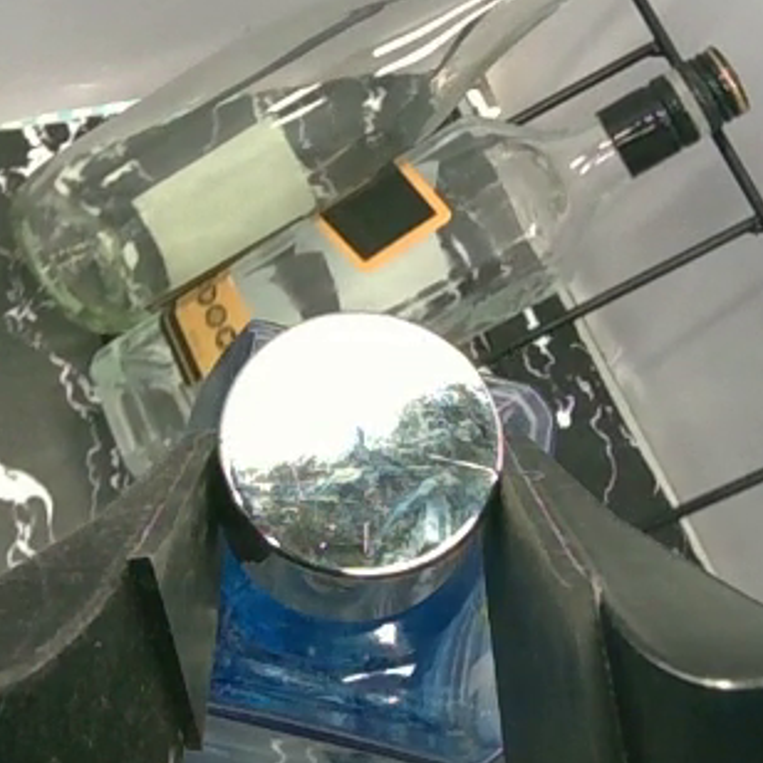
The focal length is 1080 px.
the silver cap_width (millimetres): 32
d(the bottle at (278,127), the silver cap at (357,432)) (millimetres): 350
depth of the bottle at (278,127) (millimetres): 463
